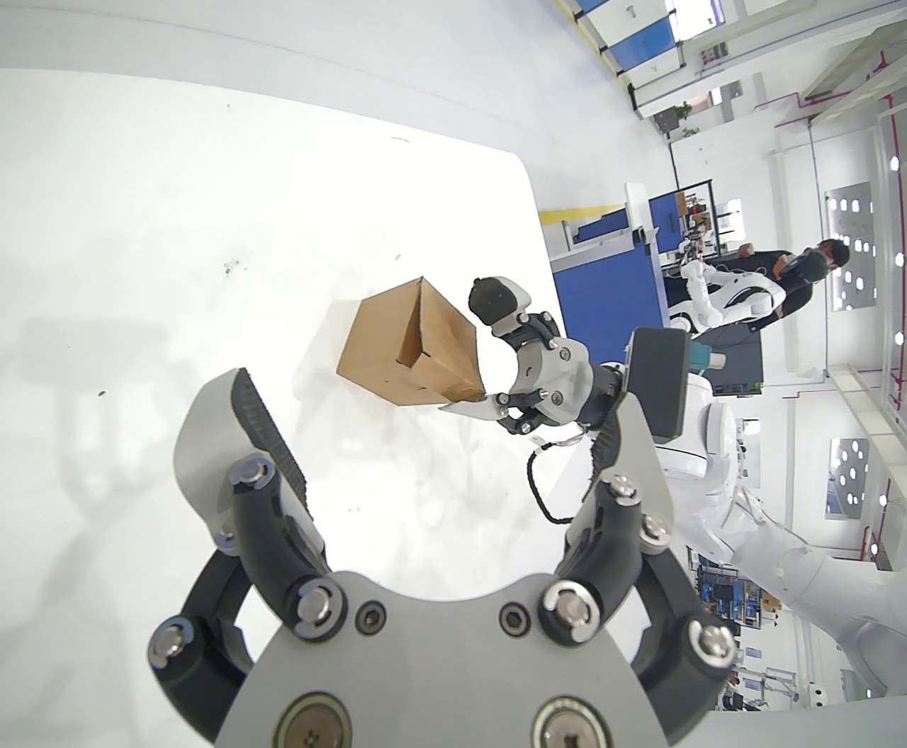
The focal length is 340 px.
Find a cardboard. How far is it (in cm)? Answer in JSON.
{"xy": [411, 346], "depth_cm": 25.6}
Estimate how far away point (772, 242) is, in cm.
496.8
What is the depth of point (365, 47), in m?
1.286
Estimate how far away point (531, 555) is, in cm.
55.0
